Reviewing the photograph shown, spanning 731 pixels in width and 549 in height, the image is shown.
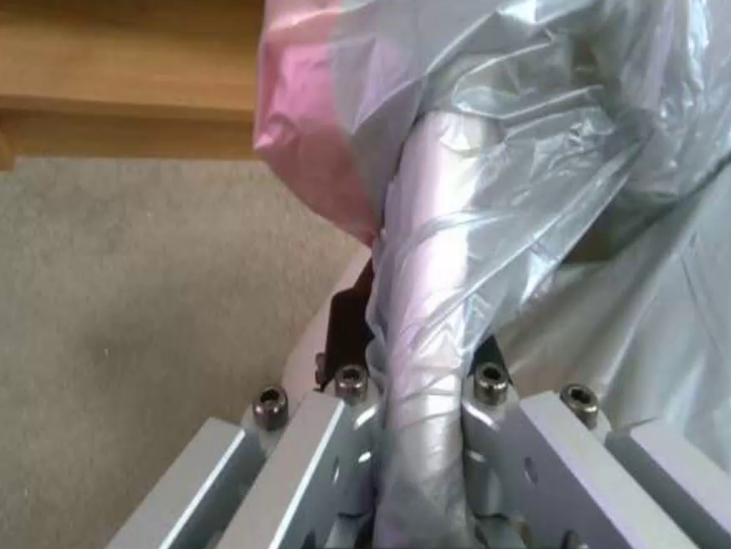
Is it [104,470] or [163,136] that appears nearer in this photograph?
[104,470]

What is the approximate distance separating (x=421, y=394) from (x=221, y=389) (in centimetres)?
30.8

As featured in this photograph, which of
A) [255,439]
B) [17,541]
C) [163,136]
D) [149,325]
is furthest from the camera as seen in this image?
[163,136]

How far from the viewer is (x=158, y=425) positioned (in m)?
0.336

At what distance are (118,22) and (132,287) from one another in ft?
0.737

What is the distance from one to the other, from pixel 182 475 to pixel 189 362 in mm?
319

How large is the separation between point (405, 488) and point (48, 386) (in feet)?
1.169

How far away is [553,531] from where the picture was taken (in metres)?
0.076

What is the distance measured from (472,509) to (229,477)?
5.8cm

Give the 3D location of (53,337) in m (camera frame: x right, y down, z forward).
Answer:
(-0.268, 0.041, 0.342)

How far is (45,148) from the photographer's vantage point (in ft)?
1.320

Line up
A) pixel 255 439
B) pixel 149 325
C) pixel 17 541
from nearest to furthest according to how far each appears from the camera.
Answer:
pixel 255 439, pixel 17 541, pixel 149 325

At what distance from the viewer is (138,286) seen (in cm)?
38.2

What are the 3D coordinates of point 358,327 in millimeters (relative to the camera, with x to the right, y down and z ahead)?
(-2, 12, 121)

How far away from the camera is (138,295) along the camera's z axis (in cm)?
37.8

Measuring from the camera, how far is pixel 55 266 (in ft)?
1.205

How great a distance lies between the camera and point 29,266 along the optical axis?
0.361 m

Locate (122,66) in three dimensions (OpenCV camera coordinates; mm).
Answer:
(-246, -157, 404)

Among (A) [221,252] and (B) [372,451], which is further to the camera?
(A) [221,252]

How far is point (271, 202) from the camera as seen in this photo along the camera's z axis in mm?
468

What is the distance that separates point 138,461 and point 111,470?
0.76 inches

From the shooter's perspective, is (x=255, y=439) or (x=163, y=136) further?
(x=163, y=136)

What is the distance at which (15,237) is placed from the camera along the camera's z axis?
36.8 centimetres
